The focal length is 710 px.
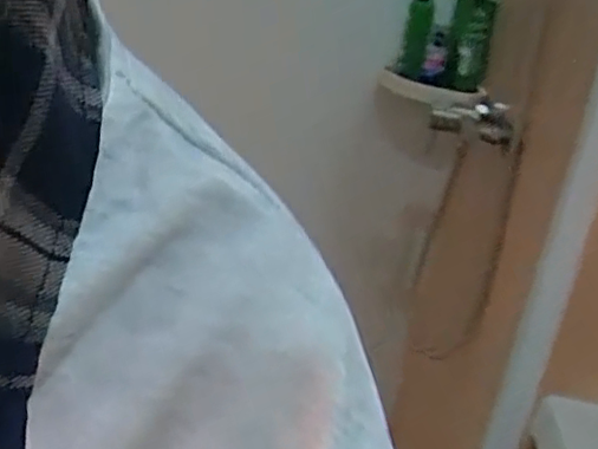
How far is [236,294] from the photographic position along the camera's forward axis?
0.627 ft

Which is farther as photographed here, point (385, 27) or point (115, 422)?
point (385, 27)

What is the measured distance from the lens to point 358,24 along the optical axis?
158.4 centimetres

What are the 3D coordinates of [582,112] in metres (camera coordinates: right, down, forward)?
(0.344, -0.136, 0.868)

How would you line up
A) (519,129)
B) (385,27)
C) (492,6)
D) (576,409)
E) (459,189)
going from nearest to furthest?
(576,409), (519,129), (459,189), (492,6), (385,27)

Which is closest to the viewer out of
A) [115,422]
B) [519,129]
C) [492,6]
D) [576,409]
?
[115,422]

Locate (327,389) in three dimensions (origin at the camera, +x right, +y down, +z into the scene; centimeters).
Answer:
(0.8, 4.6, 19.8)

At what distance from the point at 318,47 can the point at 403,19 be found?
22.3 cm

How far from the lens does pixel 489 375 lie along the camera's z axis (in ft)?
3.716

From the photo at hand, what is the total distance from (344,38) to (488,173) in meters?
0.624

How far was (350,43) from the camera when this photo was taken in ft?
5.236

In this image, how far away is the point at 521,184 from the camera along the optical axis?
1.022m

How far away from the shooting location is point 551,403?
888mm

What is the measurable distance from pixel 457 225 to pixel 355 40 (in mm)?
579

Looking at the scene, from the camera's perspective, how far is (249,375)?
18.9 cm

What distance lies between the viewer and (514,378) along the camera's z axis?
95.2cm

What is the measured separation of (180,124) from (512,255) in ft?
3.010

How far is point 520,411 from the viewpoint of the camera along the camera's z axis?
935 mm

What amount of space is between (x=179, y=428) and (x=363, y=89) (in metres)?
1.454

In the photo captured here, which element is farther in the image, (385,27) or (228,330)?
(385,27)

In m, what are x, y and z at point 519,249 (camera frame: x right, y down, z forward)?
(0.313, 0.036, 1.015)
